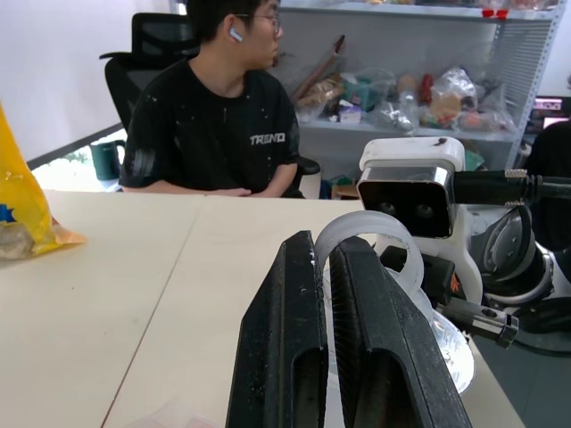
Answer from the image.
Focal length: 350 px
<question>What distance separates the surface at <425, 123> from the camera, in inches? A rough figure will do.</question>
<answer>59 in</answer>
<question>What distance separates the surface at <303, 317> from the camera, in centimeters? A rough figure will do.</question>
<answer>6 cm</answer>
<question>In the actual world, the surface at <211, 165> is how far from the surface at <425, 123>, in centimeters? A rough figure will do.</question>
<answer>103 cm</answer>
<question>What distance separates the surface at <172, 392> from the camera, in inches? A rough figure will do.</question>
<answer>13 in</answer>
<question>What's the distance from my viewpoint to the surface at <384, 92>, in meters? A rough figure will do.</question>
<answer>1.53 m</answer>
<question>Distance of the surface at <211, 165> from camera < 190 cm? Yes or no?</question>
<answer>Yes</answer>
